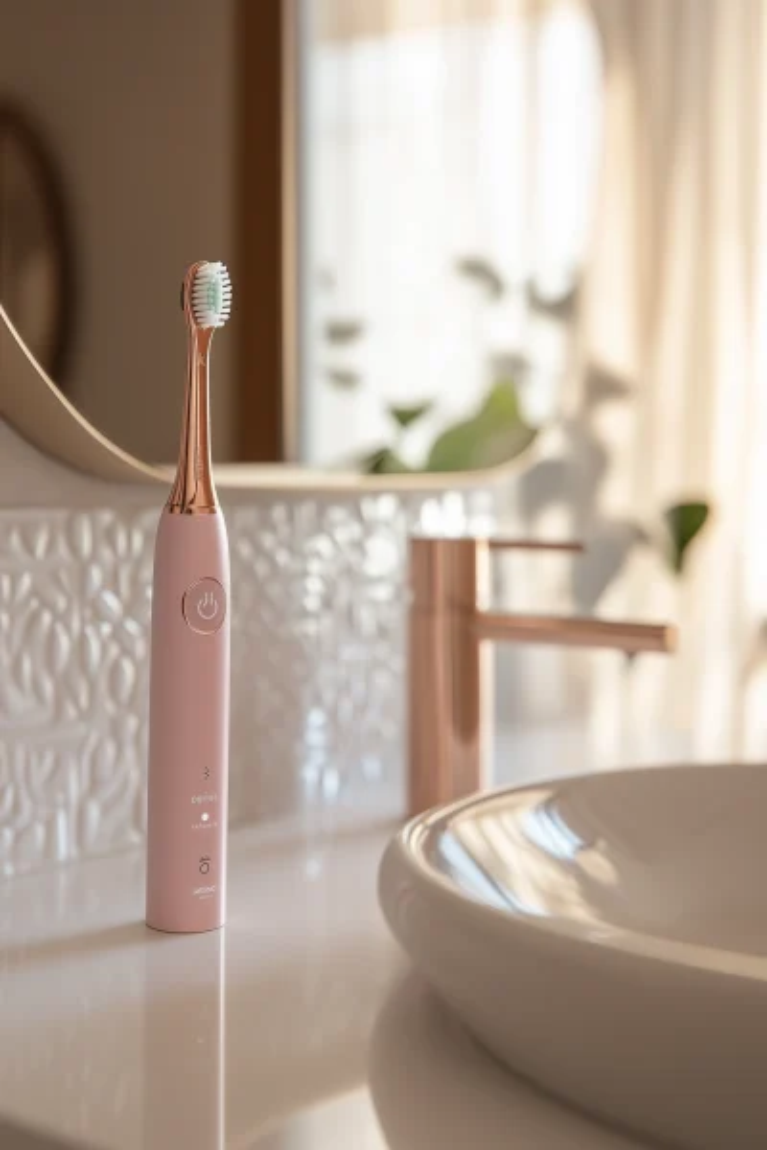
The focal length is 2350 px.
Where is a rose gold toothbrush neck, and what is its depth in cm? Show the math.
Pixel: (194, 422)
Endpoints: (194, 514), (196, 265)
Size in pixels = √((196 - 194)² + (514 - 265)²) = 249 px
Real size ≈ 9.5 cm
Distance = focal length × real size / size in pixels = 2350 × 9.5 / 249 = 89.7 cm
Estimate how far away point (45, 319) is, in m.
1.004
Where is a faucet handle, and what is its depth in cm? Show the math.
Pixel: (534, 545)
Endpoints: (478, 541), (583, 547)
Size in pixels = √((583 - 478)² + (547 - 541)²) = 105 px
Real size ≈ 4.9 cm
Distance = focal length × real size / size in pixels = 2350 × 4.9 / 105 = 109.7 cm
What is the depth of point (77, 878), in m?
0.983
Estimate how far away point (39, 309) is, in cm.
100.2
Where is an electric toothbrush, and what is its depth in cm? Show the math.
Pixel: (192, 658)
Endpoints: (181, 928), (204, 261)
Size in pixels = √((204 - 181)² + (928 - 261)²) = 667 px
Real size ≈ 25.3 cm
Distance = focal length × real size / size in pixels = 2350 × 25.3 / 667 = 89.1 cm
